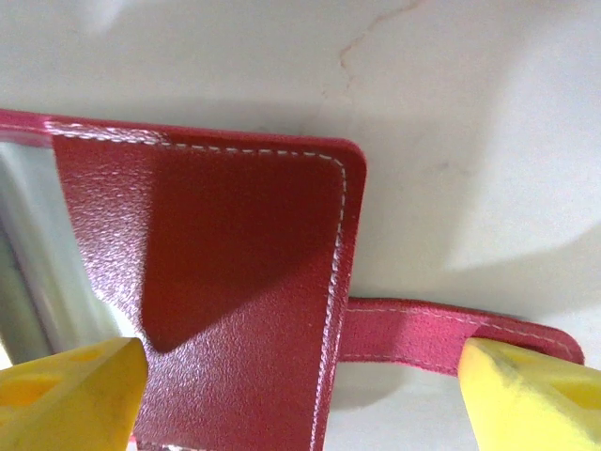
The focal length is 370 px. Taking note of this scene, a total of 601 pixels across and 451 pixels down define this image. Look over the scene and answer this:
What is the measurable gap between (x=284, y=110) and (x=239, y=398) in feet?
0.250

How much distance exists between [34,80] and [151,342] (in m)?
0.063

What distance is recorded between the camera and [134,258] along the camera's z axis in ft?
0.266

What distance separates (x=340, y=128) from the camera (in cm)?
7.1

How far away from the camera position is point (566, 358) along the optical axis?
9.1 cm

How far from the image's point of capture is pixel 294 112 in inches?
2.73

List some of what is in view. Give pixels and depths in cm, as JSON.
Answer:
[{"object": "red cover", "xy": [217, 283], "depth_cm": 8.2}]

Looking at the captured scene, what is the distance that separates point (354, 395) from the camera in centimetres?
10.9

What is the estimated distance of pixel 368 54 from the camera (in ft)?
0.211

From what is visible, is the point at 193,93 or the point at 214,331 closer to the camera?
the point at 193,93

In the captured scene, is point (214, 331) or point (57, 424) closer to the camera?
point (57, 424)

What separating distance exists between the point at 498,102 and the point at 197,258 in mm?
67

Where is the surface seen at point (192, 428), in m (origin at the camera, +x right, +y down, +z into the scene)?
(-0.031, 0.060, 0.108)

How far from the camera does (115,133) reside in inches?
2.67

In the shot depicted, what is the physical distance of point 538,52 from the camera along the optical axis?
0.209ft

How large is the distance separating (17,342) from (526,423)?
12.0 centimetres

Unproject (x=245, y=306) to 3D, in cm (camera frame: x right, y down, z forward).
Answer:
(-1.2, 1.9, 8.5)
